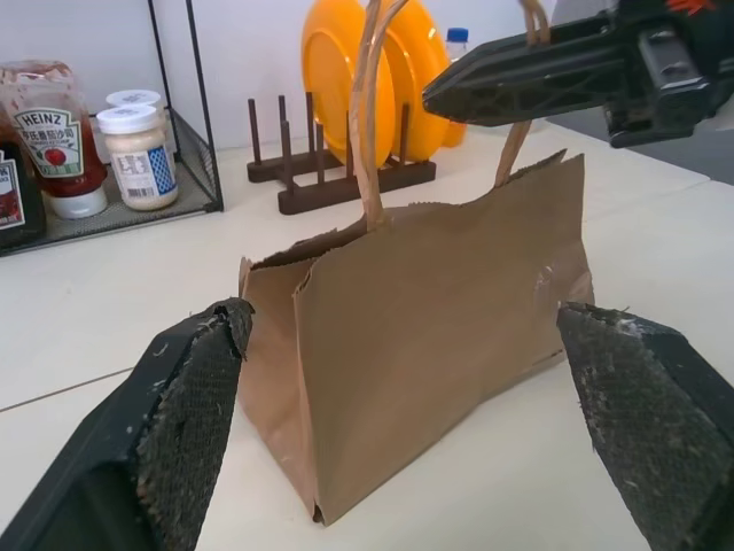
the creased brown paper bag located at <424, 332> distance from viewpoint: 0.214 m
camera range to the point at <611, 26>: 0.158 m
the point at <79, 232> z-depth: 0.442 m
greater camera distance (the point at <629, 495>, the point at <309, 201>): The point at <309, 201>
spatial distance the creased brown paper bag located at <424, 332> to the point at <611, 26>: 0.141 m
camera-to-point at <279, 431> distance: 0.245 m
